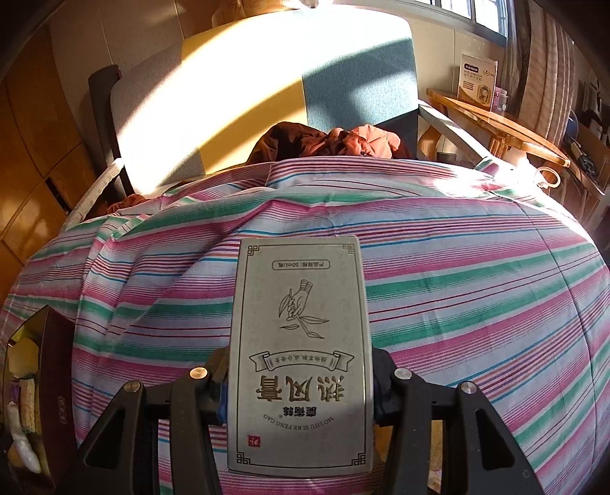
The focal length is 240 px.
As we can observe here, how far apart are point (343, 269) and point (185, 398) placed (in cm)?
7.7

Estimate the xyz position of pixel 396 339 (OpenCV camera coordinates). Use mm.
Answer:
(80, 60, 175)

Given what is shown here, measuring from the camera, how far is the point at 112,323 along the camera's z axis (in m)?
0.199

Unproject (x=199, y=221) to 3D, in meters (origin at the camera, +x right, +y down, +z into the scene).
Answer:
(-0.116, -0.052, 0.252)

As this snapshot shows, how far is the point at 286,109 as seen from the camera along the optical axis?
23.86 inches

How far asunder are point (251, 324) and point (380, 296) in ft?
0.482

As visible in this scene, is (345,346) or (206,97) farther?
(206,97)

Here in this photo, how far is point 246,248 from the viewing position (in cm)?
9.9

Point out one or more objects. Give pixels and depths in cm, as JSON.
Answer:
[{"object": "chair", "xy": [266, 83], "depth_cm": 54.8}, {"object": "striped cloth", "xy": [457, 289], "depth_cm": 19.3}, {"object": "grey printed carton", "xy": [300, 342], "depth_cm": 8.1}]

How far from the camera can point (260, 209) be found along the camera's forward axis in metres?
0.253

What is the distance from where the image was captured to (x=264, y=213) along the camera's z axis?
0.816 ft

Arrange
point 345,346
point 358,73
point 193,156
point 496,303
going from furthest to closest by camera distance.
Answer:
point 193,156
point 358,73
point 496,303
point 345,346

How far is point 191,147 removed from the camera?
0.686 meters

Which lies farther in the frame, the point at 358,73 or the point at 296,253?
the point at 358,73

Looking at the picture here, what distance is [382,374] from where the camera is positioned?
0.080 m

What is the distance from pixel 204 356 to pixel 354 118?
2.440 feet

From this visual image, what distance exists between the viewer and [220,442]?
0.450ft

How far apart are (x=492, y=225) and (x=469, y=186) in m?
0.115
